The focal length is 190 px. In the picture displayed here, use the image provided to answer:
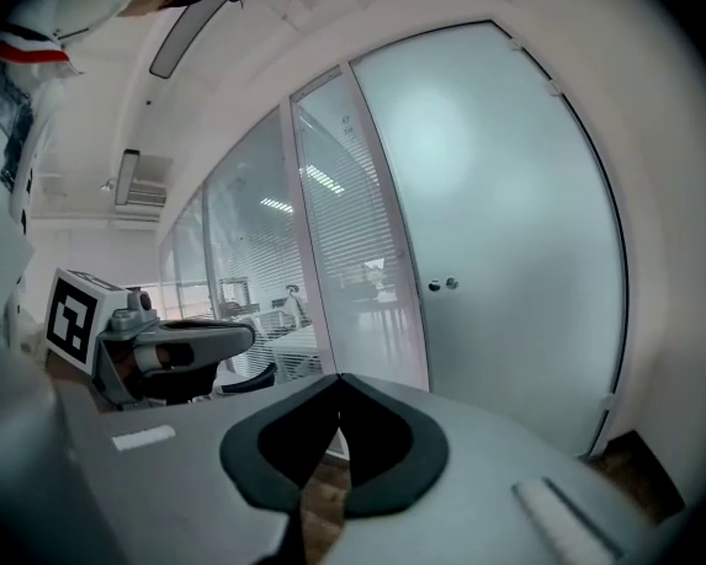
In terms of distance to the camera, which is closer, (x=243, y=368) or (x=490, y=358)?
(x=490, y=358)

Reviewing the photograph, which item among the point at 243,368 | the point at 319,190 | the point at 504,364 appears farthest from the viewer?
the point at 243,368

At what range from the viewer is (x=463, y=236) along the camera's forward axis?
0.58 meters

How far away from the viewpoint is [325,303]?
81.3 centimetres

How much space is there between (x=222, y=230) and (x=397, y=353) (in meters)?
1.37

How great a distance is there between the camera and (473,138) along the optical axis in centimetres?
51.2

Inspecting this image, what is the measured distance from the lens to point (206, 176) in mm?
1249

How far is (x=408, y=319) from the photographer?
66.9cm

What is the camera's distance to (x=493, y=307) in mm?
556

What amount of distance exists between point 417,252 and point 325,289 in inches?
16.03

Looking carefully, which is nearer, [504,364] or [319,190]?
[504,364]

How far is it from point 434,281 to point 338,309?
0.40 m

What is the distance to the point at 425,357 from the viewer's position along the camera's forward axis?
65.3 cm

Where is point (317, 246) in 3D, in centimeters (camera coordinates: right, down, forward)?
(-15.7, -15.9, 80.6)

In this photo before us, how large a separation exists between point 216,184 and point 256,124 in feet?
1.89

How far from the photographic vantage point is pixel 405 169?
640 millimetres

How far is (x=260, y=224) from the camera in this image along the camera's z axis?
95.1 centimetres

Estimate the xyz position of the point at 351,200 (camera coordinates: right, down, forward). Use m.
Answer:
(-0.003, -0.335, 0.720)

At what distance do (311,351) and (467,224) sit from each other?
863mm

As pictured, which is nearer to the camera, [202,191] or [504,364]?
[504,364]

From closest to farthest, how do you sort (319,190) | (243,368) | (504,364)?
1. (504,364)
2. (319,190)
3. (243,368)

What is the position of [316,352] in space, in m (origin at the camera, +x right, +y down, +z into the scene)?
(-0.179, 0.344, 0.867)

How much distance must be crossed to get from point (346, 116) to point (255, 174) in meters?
0.63
